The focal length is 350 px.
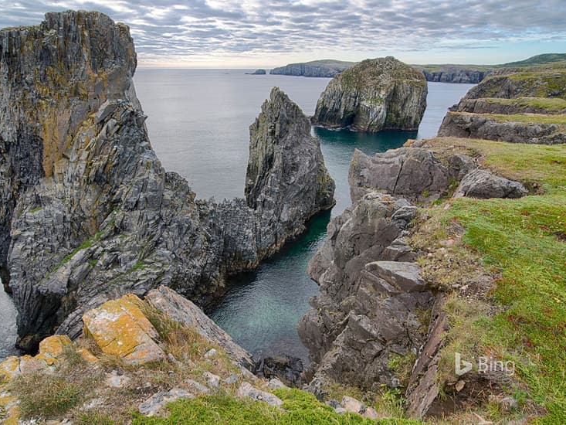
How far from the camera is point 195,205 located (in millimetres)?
48166

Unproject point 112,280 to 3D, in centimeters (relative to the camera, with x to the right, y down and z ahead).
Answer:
(-1870, 740, 3777)

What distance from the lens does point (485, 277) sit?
46.0ft

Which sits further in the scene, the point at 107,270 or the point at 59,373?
the point at 107,270

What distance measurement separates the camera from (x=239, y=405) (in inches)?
389

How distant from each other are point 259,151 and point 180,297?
4566cm

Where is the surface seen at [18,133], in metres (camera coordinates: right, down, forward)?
(-32.47, -9.72, 41.72)

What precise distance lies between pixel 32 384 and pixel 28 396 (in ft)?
1.74

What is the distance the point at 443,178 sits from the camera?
24675 millimetres

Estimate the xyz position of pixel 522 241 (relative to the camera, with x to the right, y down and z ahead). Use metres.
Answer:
(10.06, 1.22, 15.62)

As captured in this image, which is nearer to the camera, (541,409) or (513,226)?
(541,409)

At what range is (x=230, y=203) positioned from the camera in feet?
178

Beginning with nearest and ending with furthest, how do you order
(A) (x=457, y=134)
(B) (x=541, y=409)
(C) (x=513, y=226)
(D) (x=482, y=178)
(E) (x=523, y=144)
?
1. (B) (x=541, y=409)
2. (C) (x=513, y=226)
3. (D) (x=482, y=178)
4. (E) (x=523, y=144)
5. (A) (x=457, y=134)

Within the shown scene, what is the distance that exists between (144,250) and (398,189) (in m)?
29.1

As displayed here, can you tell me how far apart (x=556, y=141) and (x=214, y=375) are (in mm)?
35596

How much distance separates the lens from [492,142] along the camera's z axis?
30261 millimetres

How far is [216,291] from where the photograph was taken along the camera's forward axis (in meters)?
46.8

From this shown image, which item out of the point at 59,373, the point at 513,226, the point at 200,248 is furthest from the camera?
the point at 200,248

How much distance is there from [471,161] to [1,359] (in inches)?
1763

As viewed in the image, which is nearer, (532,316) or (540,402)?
(540,402)

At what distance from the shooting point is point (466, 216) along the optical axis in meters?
17.6

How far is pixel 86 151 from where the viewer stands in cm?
4113

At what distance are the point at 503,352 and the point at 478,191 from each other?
12.5 m
